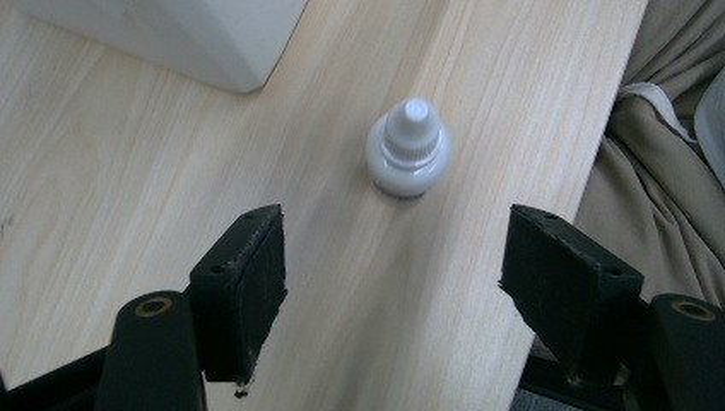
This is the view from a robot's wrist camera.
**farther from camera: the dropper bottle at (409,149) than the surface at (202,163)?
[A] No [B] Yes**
[A] No

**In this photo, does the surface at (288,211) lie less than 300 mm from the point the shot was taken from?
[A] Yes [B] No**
[A] Yes

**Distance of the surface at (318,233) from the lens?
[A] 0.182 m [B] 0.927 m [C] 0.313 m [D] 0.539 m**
[A] 0.182 m

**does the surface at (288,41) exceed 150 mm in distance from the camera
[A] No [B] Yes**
[B] Yes

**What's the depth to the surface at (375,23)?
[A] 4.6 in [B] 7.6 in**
[B] 7.6 in

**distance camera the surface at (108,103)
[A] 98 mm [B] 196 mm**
[B] 196 mm

